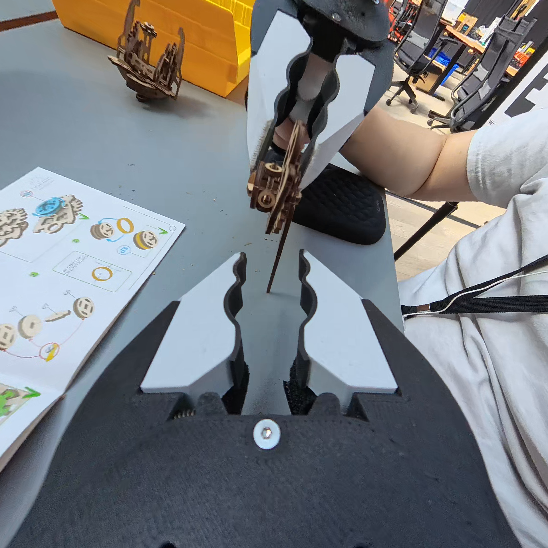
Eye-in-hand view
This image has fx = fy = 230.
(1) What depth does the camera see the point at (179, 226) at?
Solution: 22.4 cm
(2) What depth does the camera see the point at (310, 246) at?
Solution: 26.2 cm
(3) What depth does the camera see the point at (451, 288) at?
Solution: 28.9 cm
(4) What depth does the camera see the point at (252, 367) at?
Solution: 17.6 cm
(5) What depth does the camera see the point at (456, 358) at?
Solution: 24.1 cm
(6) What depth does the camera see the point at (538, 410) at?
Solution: 18.9 cm
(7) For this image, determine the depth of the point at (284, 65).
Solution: 12.8 cm
